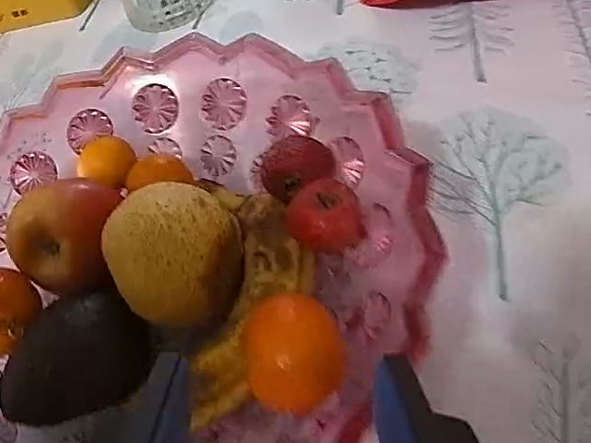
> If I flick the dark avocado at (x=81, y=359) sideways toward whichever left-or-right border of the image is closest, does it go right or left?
left
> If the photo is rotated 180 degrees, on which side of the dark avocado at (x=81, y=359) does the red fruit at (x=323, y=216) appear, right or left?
left
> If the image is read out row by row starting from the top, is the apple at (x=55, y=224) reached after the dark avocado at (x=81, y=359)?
no
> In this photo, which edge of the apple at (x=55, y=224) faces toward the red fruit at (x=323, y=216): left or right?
right
